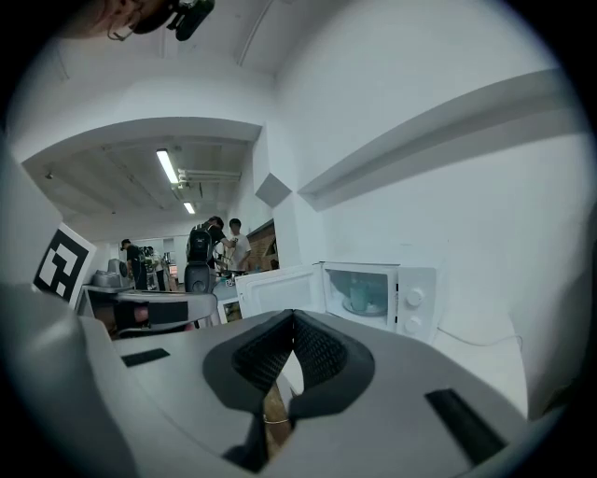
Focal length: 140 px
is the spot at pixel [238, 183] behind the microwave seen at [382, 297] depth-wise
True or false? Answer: True
